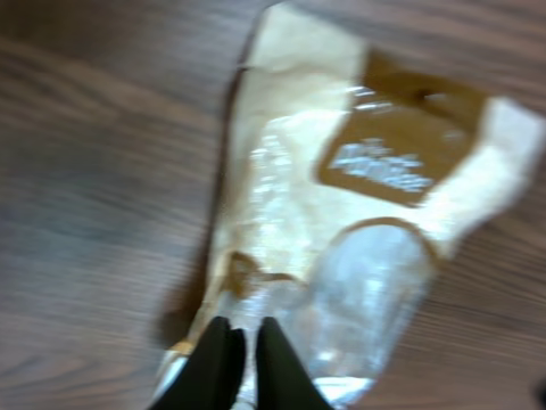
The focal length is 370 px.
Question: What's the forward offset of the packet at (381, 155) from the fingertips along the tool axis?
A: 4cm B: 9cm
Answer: B

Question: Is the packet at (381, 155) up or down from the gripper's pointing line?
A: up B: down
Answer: A

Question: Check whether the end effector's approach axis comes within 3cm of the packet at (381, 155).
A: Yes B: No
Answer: B

